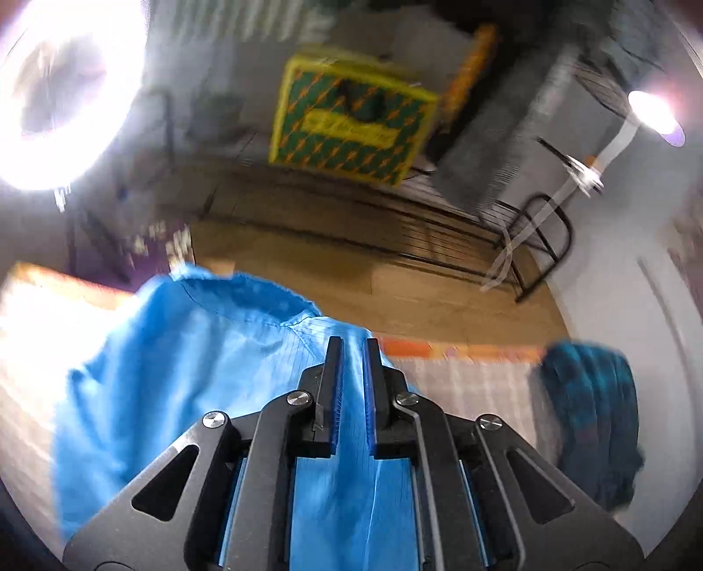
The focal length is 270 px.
the point at <255, 395> or the point at <546, 409> nearer camera	The point at <255, 395>
depth of the point at <324, 399>	80mm
the point at <161, 393> z distance from camera	182mm
line length the point at <161, 393> to the point at <498, 137>	673mm
distance camera to the point at <526, 300>	1026mm
